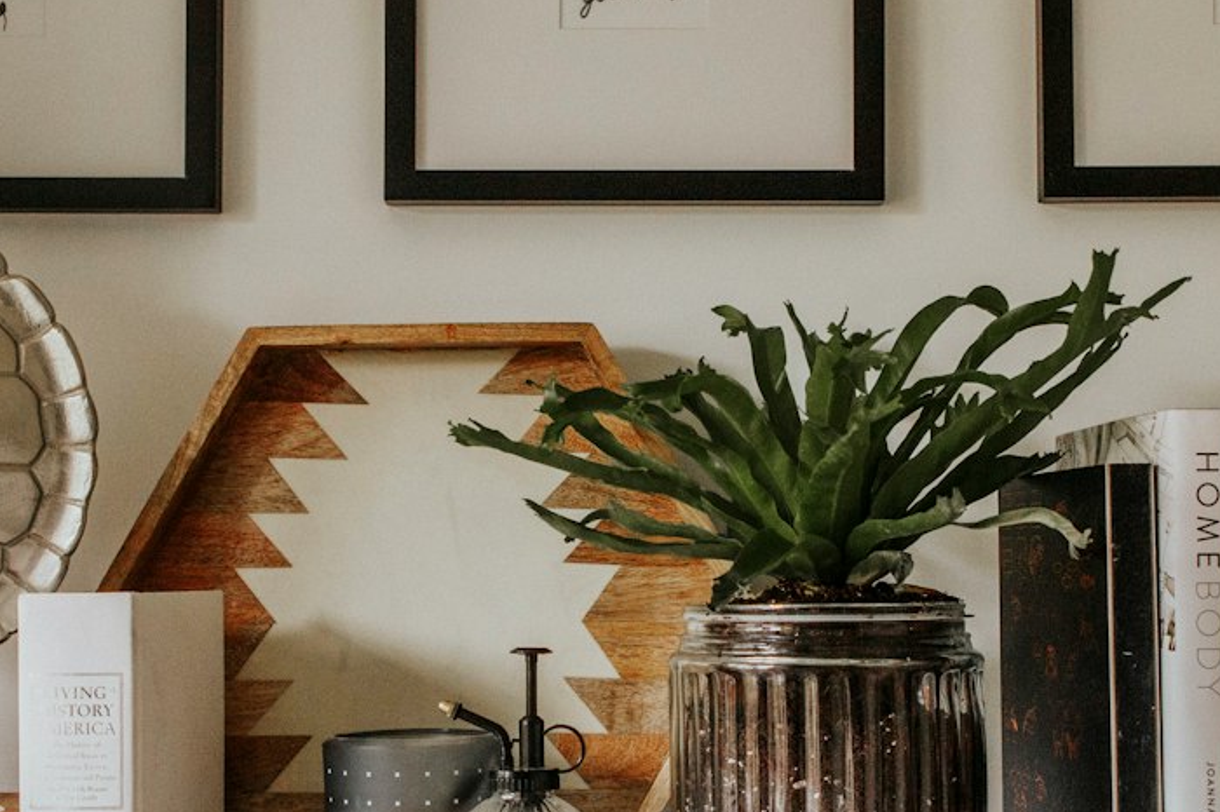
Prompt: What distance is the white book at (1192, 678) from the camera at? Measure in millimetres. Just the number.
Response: 970

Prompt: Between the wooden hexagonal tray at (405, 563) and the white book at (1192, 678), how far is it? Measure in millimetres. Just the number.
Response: 447

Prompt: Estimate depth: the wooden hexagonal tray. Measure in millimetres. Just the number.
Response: 1194

